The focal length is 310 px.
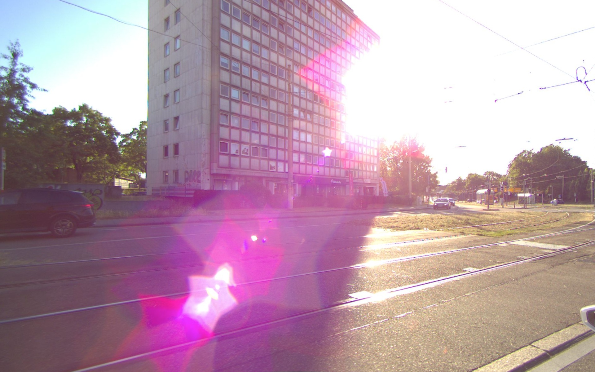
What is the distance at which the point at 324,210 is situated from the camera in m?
25.3

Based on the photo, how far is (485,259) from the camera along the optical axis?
6.60m

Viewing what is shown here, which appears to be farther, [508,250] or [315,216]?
[315,216]

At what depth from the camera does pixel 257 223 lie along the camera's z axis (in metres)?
15.1

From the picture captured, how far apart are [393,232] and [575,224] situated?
11277mm

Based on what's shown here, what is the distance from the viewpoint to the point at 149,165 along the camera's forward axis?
3879 cm

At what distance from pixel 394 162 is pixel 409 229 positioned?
61.1 metres

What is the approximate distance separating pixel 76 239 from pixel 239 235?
16.2 ft

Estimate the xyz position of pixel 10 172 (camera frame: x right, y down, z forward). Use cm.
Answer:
(-1383, -73, 1457)

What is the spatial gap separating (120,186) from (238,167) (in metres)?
11.9

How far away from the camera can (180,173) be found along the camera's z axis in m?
33.7

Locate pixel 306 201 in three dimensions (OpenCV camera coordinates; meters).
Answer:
(0.72, 1.38, 31.87)

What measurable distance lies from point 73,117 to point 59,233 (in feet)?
110

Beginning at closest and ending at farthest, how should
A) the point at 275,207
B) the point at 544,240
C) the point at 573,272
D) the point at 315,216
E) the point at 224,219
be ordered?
the point at 573,272
the point at 544,240
the point at 224,219
the point at 315,216
the point at 275,207

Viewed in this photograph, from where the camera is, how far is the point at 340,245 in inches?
316

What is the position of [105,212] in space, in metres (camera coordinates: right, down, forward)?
(-7.28, 0.88, 11.45)

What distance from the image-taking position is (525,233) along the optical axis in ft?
37.6

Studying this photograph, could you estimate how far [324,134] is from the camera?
4678 cm

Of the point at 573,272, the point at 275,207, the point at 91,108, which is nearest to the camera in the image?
the point at 573,272

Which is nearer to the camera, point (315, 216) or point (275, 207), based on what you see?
point (315, 216)

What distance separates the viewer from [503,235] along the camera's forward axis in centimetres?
1058

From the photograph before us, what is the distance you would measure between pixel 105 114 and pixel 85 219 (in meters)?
38.1

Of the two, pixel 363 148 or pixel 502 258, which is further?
pixel 363 148
